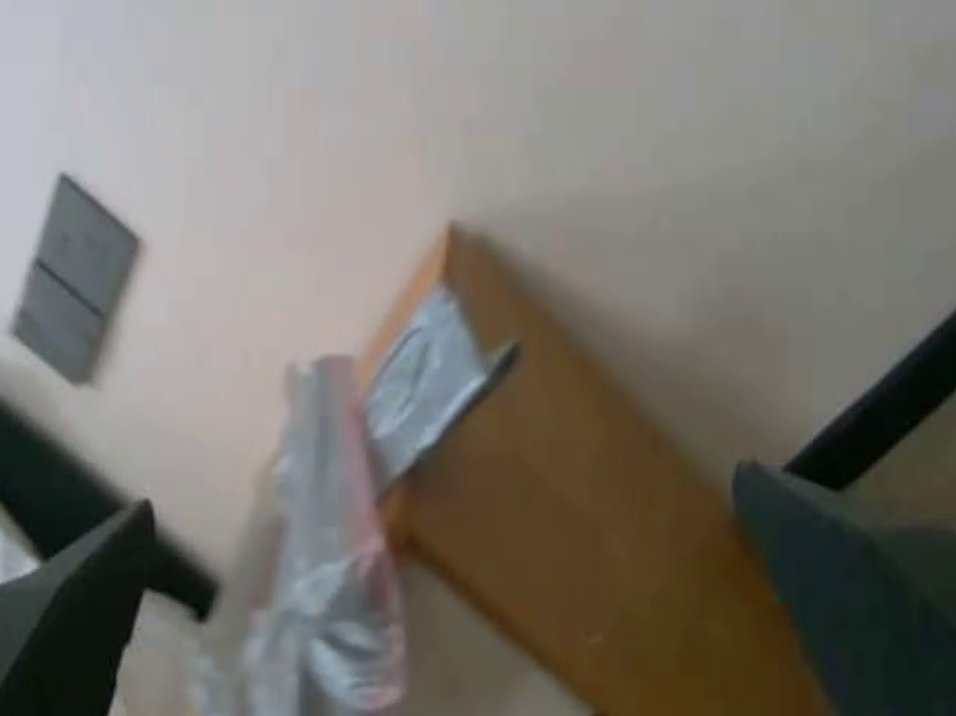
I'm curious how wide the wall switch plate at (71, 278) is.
roughly 0.104 meters
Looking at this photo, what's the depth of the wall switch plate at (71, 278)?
roughly 0.755 meters
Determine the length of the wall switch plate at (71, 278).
roughly 0.171 meters
